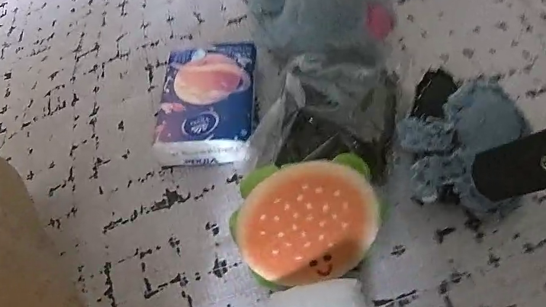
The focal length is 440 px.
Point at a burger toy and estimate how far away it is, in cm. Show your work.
Pixel: (306, 223)
Opposite edges: (232, 233), (381, 210)
Apparent span = sqrt((381 - 232)**2 + (233 - 210)**2) = 151 px
Real span ~ 6.1 cm
Distance = focal length * real span / apparent span = 440 * 6.1 / 151 = 17.8 cm
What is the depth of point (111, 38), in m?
0.290
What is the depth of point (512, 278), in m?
0.184
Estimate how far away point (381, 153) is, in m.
0.194
